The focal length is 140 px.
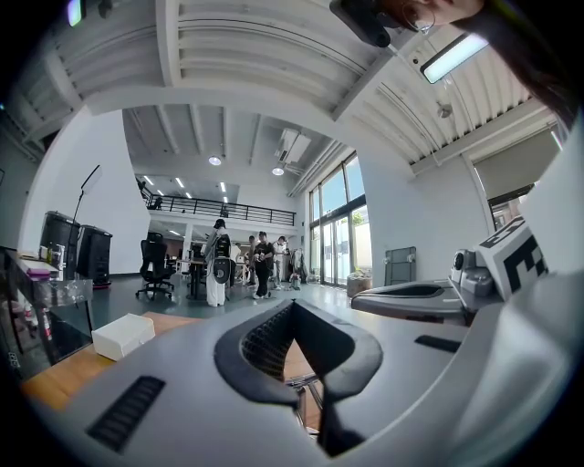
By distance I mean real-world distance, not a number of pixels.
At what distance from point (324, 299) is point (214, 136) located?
292.10 inches

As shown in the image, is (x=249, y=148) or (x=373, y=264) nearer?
(x=373, y=264)

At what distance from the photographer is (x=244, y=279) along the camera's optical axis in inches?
187.33

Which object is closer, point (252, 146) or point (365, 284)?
point (365, 284)

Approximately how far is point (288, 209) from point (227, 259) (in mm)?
5454

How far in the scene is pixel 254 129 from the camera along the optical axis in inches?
186.98

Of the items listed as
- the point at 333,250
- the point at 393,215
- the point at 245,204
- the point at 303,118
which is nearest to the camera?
the point at 303,118

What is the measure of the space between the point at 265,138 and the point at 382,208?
5326 mm

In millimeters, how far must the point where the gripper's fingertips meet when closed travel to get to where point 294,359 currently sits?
531

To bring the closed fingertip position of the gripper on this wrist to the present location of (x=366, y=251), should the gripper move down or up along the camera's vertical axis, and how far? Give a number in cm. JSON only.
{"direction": "down", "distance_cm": 43.9}

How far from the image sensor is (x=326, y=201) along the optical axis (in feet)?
18.49

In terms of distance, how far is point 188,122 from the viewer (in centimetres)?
382.3

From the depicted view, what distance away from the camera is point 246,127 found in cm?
463.6

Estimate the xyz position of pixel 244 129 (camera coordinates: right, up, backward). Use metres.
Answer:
(-1.922, 4.292, -4.705)

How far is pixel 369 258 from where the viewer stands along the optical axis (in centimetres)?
337.4

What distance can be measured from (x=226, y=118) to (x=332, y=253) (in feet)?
21.11

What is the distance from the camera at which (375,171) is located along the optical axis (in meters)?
2.95

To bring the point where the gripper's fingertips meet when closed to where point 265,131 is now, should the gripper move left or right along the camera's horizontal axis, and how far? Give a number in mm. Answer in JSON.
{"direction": "left", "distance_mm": 1067}

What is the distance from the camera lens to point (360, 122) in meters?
1.44

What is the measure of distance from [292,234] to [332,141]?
4.51 m

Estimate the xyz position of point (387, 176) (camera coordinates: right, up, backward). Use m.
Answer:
(2.193, 1.300, -2.638)

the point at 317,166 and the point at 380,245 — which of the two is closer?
the point at 380,245

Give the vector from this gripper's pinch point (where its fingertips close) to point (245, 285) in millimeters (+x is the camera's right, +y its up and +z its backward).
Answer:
(-1542, -1706, -4205)

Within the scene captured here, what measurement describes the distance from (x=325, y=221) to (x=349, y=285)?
287.9 cm

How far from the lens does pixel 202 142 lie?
197.46 inches

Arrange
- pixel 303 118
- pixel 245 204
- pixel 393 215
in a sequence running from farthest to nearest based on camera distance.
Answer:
pixel 245 204
pixel 393 215
pixel 303 118

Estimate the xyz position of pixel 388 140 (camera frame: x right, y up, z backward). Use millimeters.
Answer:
(1508, 1439, -1638)
